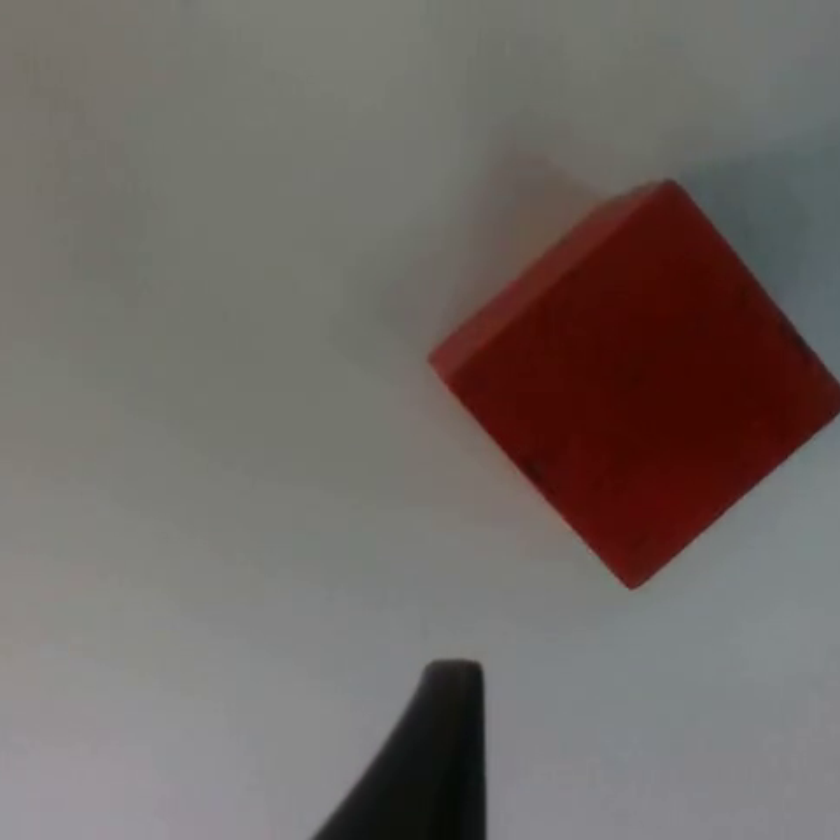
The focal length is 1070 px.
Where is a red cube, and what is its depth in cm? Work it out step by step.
Pixel: (637, 403)
Edges: (527, 475), (754, 277)
Size in the image = √((754 - 527)² + (475 - 277)²) = 301 px
Real size ≈ 5.1 cm
Distance from the camera = focal length · real size / size in the image = 1070 · 5.1 / 301 = 18.1 cm
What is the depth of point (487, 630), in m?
0.234
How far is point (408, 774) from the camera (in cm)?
8.9
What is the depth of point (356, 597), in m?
0.230
